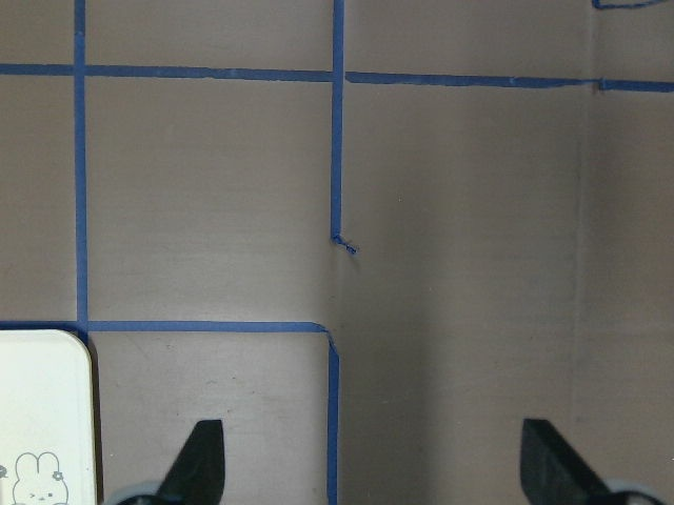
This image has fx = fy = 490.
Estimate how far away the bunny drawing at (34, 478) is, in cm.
47.9
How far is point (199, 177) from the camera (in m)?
0.463
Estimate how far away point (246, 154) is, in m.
0.463
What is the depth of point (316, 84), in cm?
46.2
